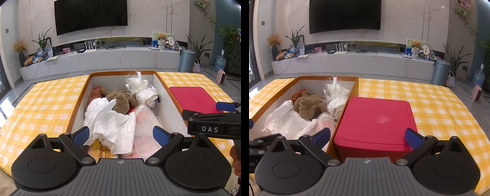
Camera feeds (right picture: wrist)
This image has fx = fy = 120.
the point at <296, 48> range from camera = 1.67 meters
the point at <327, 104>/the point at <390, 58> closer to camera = the point at <327, 104>
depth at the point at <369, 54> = 1.61 meters
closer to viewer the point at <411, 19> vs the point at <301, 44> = the point at <411, 19>
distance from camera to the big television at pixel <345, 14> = 1.39 meters
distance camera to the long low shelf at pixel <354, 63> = 1.66 meters
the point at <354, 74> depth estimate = 1.71 meters
